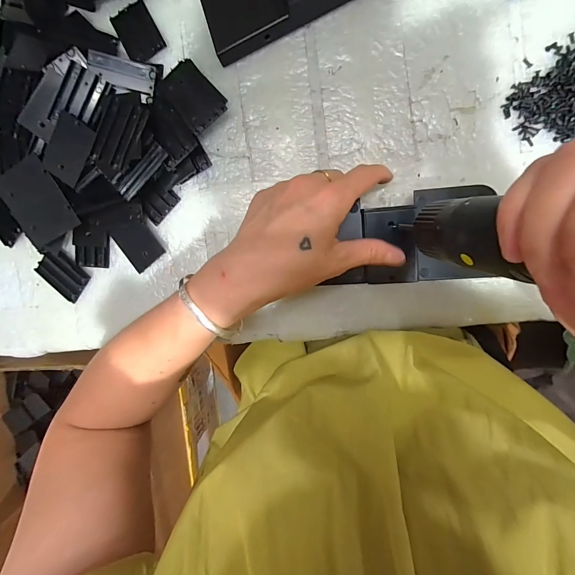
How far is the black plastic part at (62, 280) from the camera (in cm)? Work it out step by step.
Endpoints: (43, 255), (83, 291)
Actual span: about 5.5 cm
Span in the image = sqrt((83 - 43)^2 + (291 - 255)^2) = 54 px
Focal length: about 320 px
Distance = focal length * actual span / span in the image = 320 * 5.5 / 54 = 32.6 cm
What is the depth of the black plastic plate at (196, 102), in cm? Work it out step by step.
Endpoints: (169, 72), (215, 121)
Actual span: about 5.9 cm
Span in the image = sqrt((215 - 169)^2 + (121 - 72)^2) = 67 px
Distance = focal length * actual span / span in the image = 320 * 5.9 / 67 = 28.2 cm
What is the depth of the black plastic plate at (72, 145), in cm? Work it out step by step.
Endpoints: (80, 121), (56, 177)
Actual span: about 5.3 cm
Span in the image = sqrt((80 - 56)^2 + (177 - 121)^2) = 61 px
Distance = focal length * actual span / span in the image = 320 * 5.3 / 61 = 27.8 cm
